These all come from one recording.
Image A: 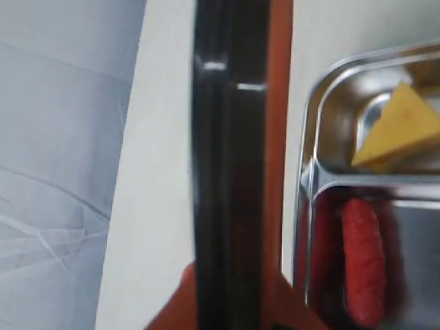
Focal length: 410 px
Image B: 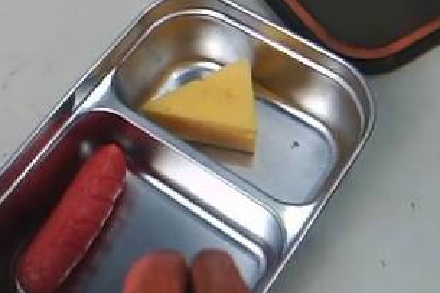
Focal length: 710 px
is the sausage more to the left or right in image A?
right
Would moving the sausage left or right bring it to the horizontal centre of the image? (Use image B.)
right
